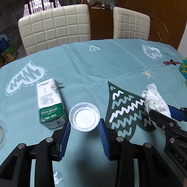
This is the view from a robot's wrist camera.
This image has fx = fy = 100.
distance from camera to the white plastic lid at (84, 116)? Somewhere near 12.4 centimetres.
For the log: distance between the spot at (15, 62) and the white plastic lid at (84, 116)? It's about 44.6 centimetres.
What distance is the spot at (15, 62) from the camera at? About 32.6 centimetres from the camera.
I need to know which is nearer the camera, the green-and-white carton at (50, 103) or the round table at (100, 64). It looks like the green-and-white carton is nearer.
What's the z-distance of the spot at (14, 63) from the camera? Somewhere near 31.6 centimetres.
